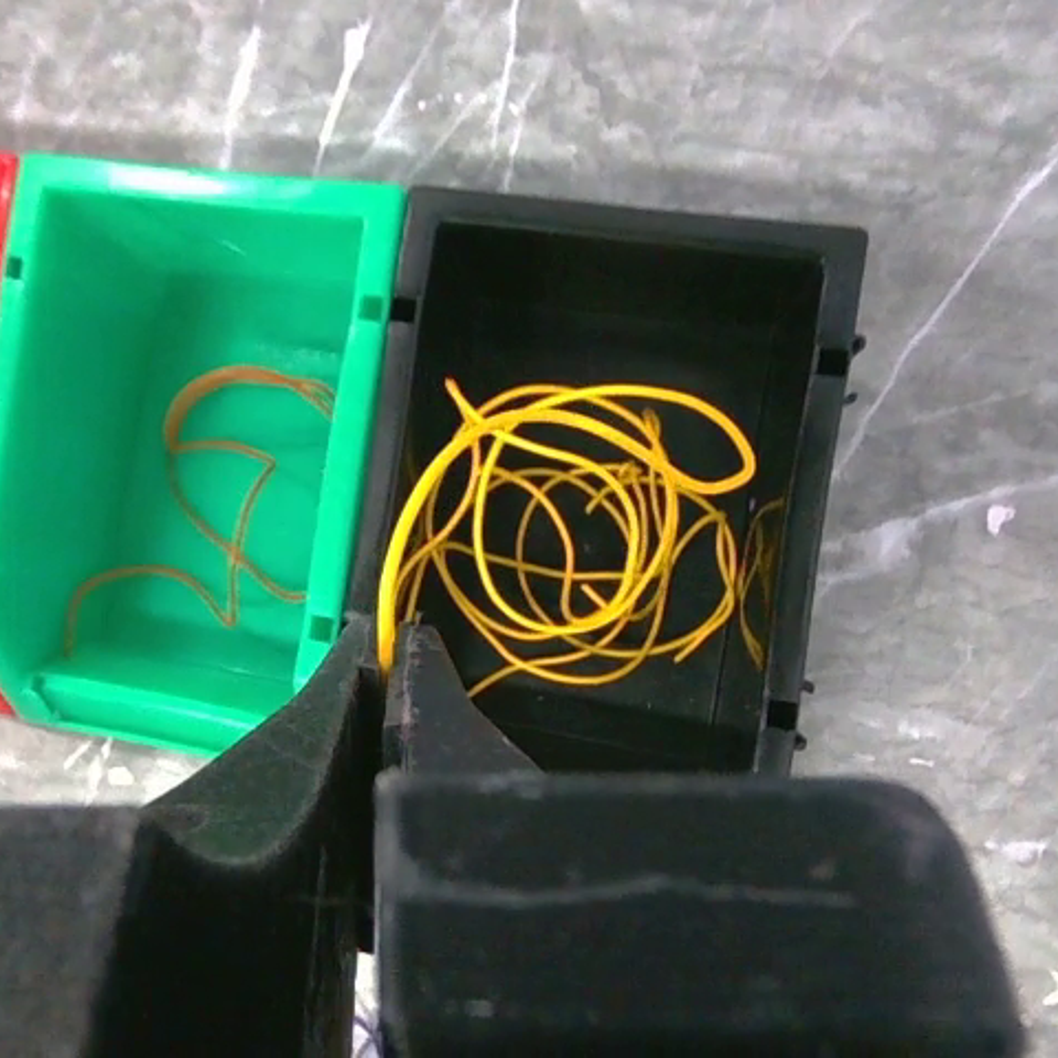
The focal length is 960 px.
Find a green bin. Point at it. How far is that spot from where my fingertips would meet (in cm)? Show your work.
Where the fingertips would meet: at (396, 645), depth ~ 14.9 cm
Green bin: at (186, 192), depth ~ 27.2 cm
Forward = object depth - fingertip depth = 27.2 - 14.9 = 12.3 cm
Right of the fingertips ~ -6.5 cm
Down from the fingertips ~ -11.3 cm
Total distance = sqrt(forward**2 + right**2 + down**2) = sqrt(12.3**2 + (-6.5)**2 + (-11.3)**2) = 17.9 cm
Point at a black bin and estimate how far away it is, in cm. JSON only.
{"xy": [629, 239], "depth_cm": 24.8}
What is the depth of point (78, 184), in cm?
27.9
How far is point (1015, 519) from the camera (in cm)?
30.1
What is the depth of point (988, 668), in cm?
30.1
